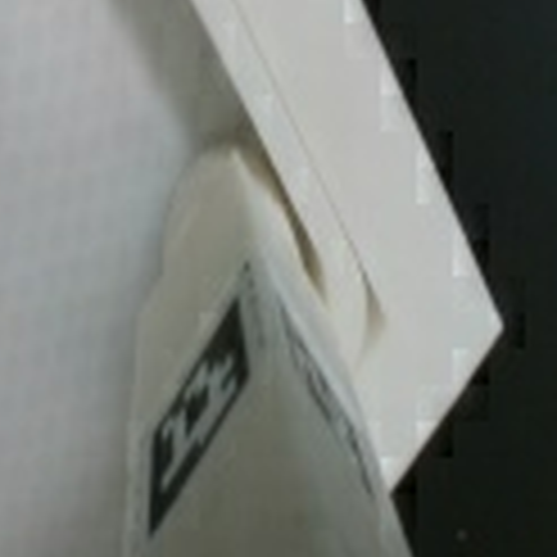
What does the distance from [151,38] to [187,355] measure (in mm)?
78

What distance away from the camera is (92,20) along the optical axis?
174mm

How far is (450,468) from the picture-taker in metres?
0.21

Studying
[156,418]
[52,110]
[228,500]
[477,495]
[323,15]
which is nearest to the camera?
[228,500]

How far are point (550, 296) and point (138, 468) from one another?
137mm

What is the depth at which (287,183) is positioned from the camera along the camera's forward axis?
16.2 cm

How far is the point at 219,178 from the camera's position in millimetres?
158

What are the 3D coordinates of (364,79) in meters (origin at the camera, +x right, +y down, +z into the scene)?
(0.019, -0.025, 0.160)

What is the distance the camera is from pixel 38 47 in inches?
6.84

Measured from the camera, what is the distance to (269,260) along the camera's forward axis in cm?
12.1

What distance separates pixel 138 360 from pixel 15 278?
61 mm

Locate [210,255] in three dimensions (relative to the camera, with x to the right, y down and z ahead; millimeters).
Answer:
(-12, -2, 130)

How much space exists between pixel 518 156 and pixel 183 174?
0.298 ft

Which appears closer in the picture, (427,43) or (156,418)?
(156,418)

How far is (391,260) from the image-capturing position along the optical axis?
16.9cm

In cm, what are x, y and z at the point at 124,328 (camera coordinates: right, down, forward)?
(-4.1, 0.7, 18.9)

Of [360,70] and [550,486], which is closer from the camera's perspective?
[360,70]

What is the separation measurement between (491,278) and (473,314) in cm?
3.2

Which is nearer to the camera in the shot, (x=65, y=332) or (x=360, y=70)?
(x=360, y=70)

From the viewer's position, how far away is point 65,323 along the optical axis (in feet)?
0.61

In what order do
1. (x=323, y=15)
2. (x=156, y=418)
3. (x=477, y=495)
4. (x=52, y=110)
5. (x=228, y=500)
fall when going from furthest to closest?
(x=477, y=495)
(x=52, y=110)
(x=323, y=15)
(x=156, y=418)
(x=228, y=500)

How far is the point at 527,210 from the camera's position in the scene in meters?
0.20

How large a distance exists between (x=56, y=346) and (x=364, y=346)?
0.08 m
